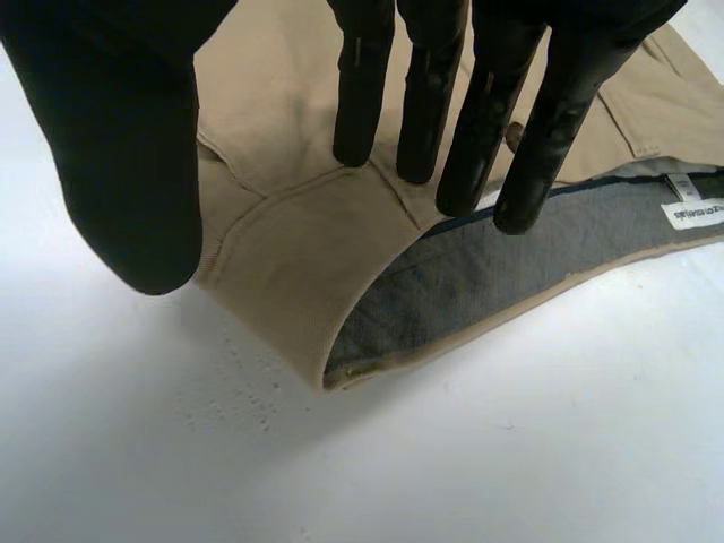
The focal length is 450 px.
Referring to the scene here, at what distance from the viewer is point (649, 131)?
256mm

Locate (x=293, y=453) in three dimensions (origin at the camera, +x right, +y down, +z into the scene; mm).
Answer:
(-19, 55, 133)

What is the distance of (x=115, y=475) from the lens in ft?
0.393

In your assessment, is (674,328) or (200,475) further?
(674,328)

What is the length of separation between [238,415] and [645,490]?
0.490ft

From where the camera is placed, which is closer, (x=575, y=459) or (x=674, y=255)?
(x=575, y=459)

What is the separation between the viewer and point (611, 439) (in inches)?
6.59

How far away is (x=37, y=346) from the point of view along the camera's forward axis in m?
0.128

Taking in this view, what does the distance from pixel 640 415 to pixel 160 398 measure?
0.179 meters

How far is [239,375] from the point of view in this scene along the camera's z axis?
139 millimetres

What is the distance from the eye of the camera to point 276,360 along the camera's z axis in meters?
0.144

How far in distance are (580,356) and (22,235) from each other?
207 millimetres

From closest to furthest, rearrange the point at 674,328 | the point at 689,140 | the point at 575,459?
the point at 575,459 < the point at 674,328 < the point at 689,140

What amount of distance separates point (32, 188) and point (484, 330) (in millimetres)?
168

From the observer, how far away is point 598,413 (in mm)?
171

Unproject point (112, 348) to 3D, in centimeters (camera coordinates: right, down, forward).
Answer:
(-7.4, 2.4, 13.3)

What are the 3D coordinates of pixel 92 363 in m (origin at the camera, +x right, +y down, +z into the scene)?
(-0.078, 0.028, 0.130)

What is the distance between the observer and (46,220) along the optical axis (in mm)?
146

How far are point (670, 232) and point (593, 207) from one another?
51 mm

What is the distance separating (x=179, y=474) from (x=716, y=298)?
0.258 m

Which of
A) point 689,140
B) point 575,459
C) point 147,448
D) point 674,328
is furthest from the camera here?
point 689,140

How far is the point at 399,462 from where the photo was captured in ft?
0.460

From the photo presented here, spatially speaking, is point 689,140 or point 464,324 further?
point 689,140
